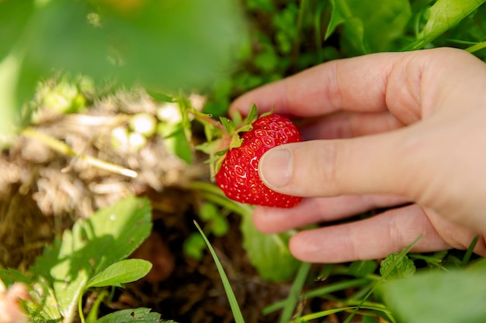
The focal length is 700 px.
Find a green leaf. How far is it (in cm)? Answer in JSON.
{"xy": [92, 248], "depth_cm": 27.7}
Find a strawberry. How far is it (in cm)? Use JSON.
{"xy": [249, 158], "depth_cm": 25.8}
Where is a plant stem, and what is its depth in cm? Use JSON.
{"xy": [74, 154], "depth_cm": 31.1}
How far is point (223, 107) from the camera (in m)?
0.316
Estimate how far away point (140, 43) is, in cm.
16.2
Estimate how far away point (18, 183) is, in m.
0.323
